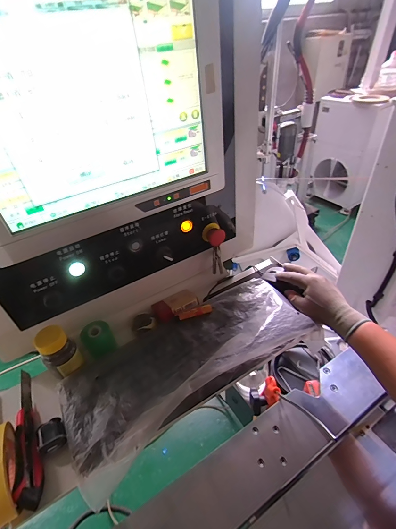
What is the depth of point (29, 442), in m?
0.43
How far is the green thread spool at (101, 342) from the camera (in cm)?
53.1
